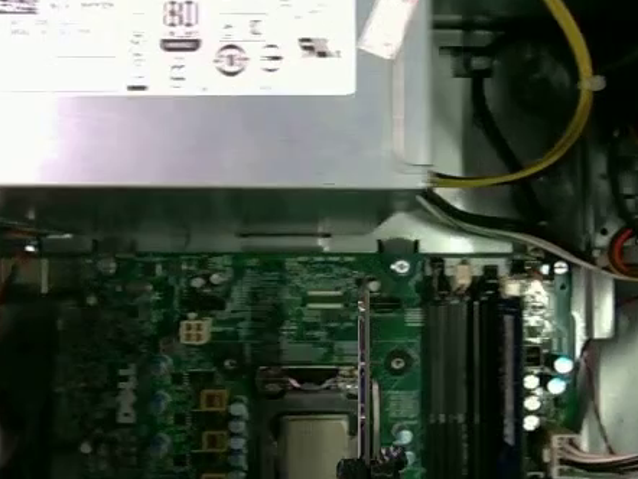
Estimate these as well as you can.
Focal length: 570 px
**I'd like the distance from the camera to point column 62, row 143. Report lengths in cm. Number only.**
11.8

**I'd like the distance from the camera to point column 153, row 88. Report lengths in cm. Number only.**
11.8

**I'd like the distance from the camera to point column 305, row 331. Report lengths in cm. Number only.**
25.6

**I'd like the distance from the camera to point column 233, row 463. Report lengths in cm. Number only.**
24.5

